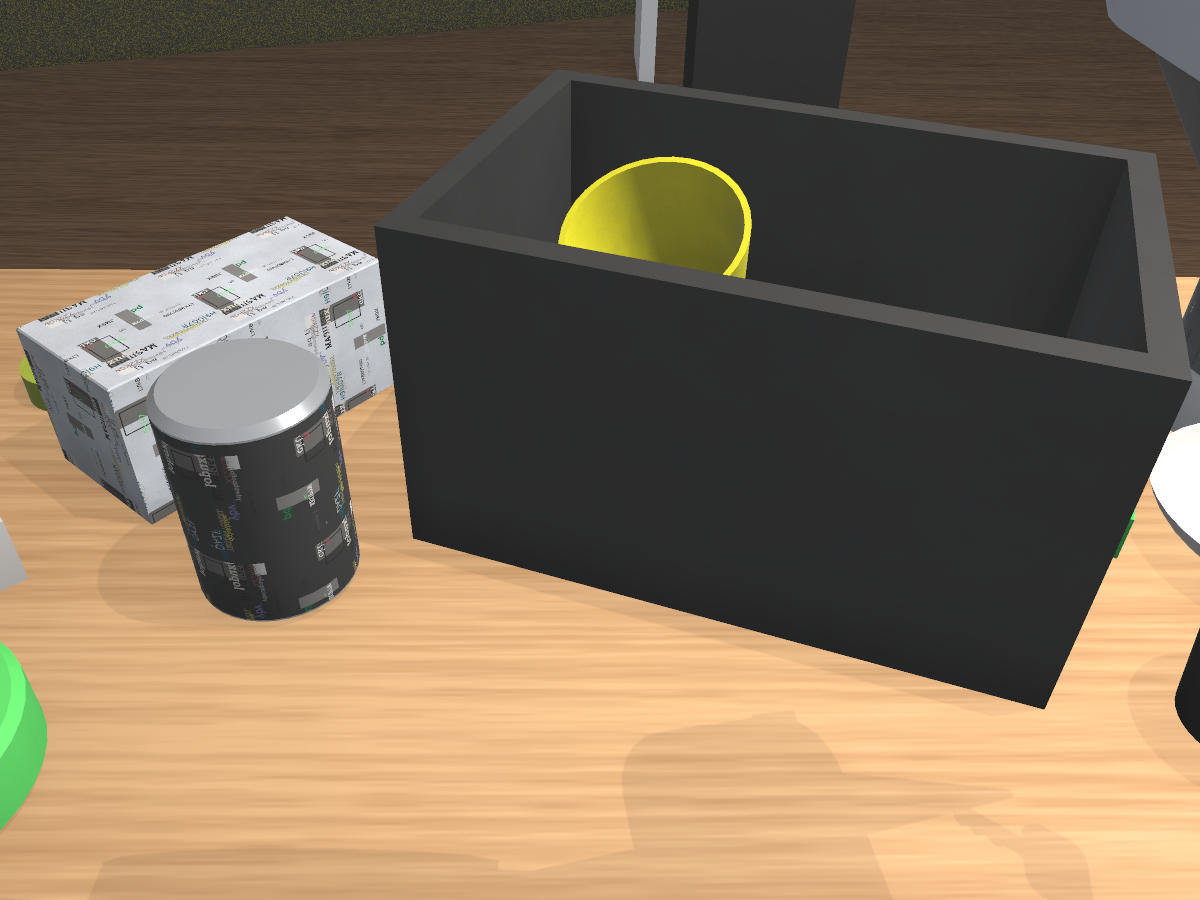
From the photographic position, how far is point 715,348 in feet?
1.298

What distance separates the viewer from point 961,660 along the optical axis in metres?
0.446

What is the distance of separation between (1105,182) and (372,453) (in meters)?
0.393

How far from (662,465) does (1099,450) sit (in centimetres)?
16.5

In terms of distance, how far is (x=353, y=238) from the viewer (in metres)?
2.074

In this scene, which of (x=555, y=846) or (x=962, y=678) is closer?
(x=555, y=846)

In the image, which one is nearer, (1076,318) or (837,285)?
(1076,318)

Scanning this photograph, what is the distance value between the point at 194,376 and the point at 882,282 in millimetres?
348

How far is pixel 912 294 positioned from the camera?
55.8cm

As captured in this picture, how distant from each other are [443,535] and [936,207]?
11.63 inches

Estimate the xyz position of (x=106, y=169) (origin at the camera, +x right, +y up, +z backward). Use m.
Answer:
(-1.086, 0.617, -2.305)

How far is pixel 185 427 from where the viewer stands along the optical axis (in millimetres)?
410

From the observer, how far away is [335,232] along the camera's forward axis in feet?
6.865

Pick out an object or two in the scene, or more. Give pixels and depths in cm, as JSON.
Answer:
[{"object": "can", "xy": [257, 476], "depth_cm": 42.2}]

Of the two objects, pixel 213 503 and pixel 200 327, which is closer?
pixel 213 503

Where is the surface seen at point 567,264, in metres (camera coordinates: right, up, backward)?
(-0.012, 0.070, -0.396)

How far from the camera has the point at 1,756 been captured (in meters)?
0.383

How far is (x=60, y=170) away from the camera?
7.533ft
